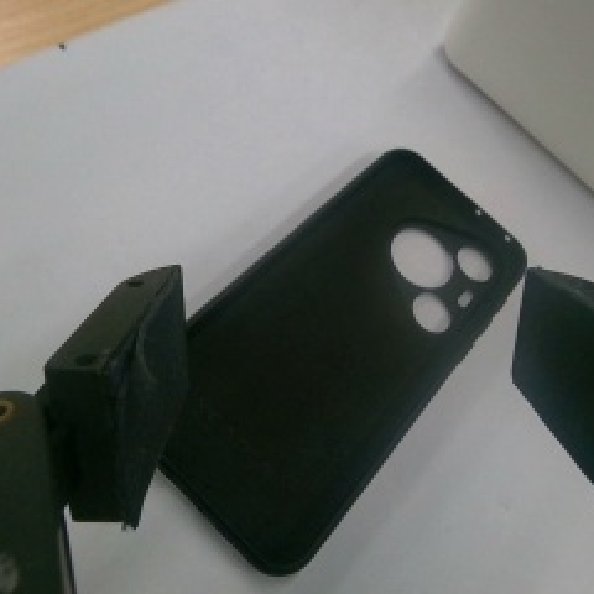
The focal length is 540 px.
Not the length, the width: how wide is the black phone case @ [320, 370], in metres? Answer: Around 0.082 m.
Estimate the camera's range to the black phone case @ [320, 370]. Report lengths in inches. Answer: Around 7.5 in.
